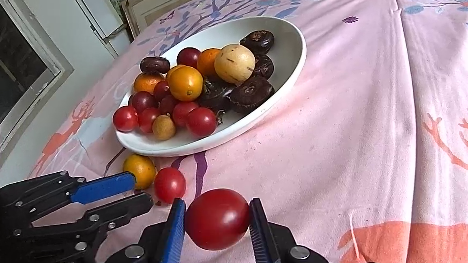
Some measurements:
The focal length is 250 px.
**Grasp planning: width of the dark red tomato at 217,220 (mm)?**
I'd say 32 millimetres.

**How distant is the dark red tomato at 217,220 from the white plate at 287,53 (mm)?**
About 229 millimetres, straight-line.

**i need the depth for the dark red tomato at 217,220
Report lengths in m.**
Looks like 0.110 metres.

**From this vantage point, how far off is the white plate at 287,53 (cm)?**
27.2 centimetres from the camera.

